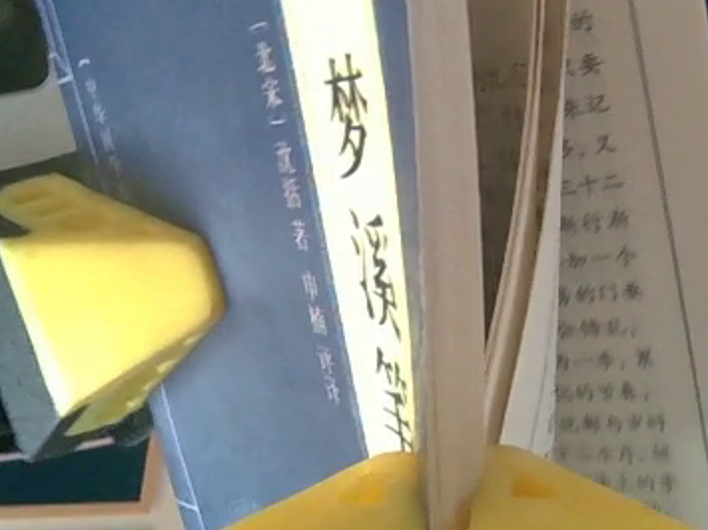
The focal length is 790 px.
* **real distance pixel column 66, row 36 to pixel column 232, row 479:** 9.1 centimeters
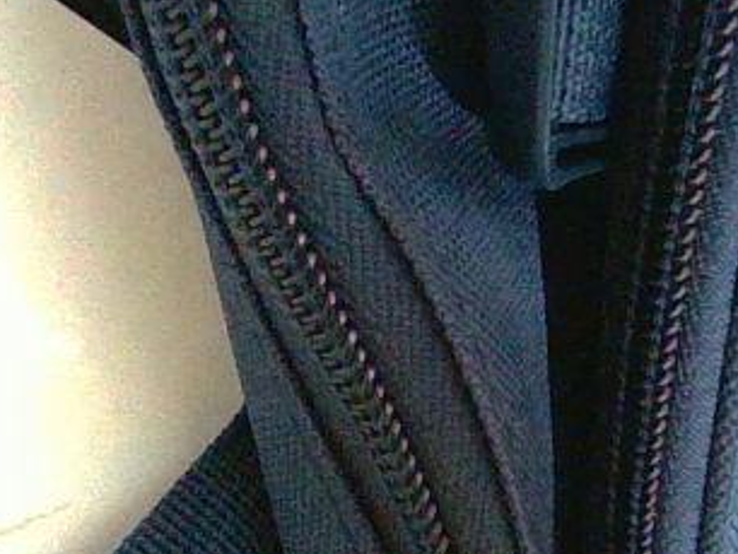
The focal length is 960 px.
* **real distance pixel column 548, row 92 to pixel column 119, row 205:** 4.2 centimeters
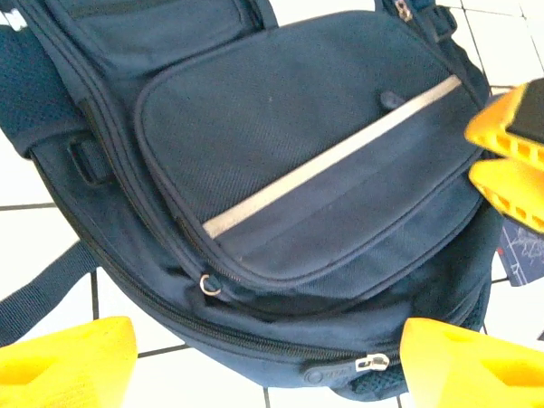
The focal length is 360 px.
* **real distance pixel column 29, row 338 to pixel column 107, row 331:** 16.6 centimeters
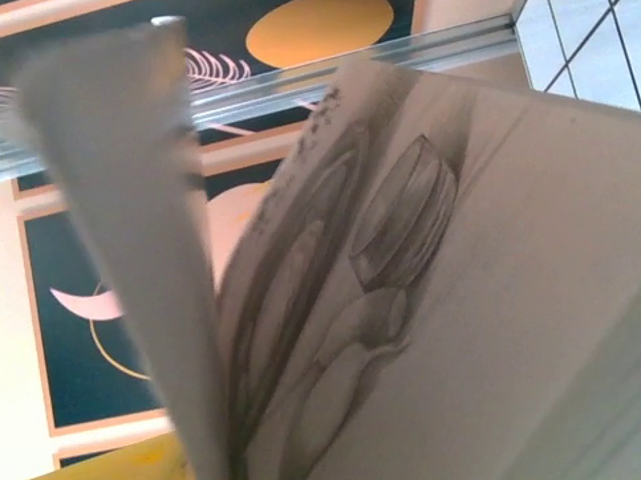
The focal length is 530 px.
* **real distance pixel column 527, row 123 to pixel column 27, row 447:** 84.8 centimeters
